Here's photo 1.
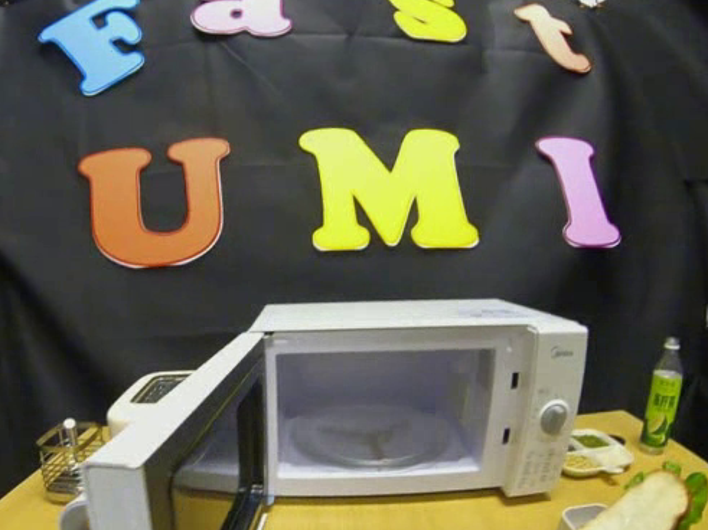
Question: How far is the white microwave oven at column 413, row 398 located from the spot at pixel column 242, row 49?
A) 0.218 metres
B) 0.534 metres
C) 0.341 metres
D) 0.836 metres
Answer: D

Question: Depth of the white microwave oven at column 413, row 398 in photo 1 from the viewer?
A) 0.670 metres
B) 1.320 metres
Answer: A

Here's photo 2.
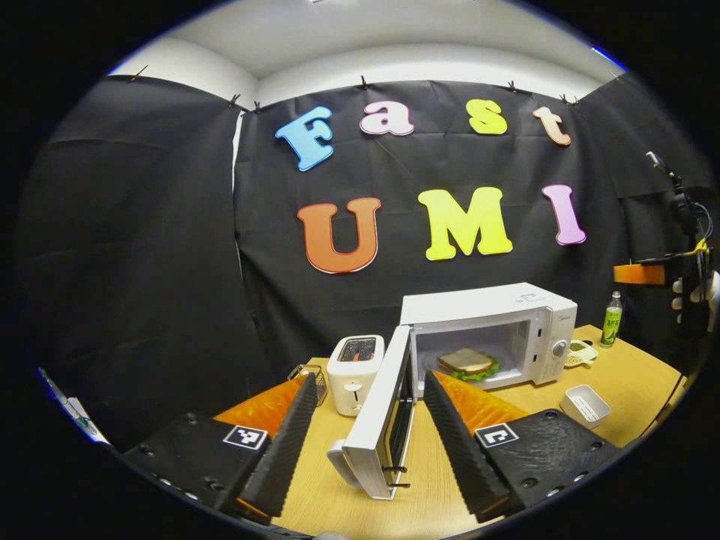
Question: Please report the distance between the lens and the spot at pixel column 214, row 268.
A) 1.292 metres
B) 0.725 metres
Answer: B

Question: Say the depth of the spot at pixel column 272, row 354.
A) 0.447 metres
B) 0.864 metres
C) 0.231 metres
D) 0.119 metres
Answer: B

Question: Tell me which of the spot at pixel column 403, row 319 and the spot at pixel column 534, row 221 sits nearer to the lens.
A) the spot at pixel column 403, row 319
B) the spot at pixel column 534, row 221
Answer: A

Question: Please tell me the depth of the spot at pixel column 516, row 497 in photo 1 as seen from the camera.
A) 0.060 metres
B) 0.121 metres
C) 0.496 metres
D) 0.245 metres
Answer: C

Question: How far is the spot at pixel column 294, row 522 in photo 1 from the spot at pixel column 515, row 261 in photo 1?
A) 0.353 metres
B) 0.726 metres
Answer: B

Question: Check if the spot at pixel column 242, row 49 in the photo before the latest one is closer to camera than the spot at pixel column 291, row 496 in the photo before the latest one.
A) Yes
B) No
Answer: B

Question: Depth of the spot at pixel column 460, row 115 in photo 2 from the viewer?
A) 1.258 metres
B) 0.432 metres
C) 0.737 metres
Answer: C

